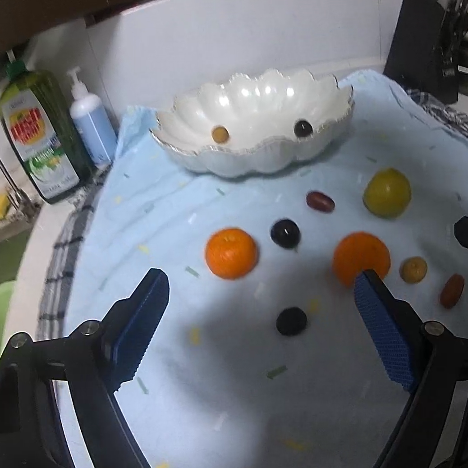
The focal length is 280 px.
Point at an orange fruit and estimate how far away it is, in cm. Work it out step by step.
Location: (232, 254)
Edge pixels: (205, 253), (257, 253)
Size in the image = 257 - 205 = 52 px
Real size ~ 4.4 cm
Distance = focal length * real size / size in the image = 280 * 4.4 / 52 = 23.7 cm
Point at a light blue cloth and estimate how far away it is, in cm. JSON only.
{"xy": [204, 409], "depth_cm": 14.5}
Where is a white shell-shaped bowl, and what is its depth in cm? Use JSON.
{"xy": [259, 110], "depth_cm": 46.8}
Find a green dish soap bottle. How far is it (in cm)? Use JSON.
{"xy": [44, 138], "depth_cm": 32.2}
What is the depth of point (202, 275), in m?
0.240
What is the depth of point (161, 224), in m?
0.297
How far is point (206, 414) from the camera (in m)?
0.141
